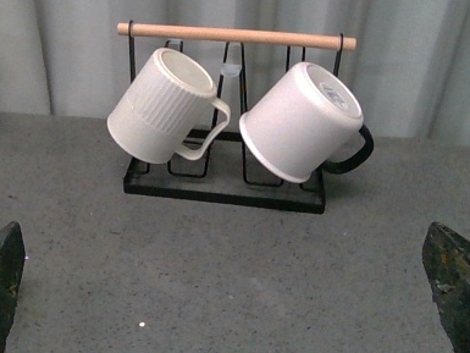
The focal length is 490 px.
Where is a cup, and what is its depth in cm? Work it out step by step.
Position in the image: (171, 92)
Opposite edges: (139, 158), (204, 69)
Apparent size = sqrt((204 - 139)^2 + (158 - 69)^2) = 110 px
Actual size ≈ 11.5 cm
Distance = focal length * actual size / apparent size = 490 * 11.5 / 110 = 51.2 cm
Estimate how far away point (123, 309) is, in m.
0.423
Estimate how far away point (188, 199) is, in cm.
55.0
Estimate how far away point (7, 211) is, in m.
0.534
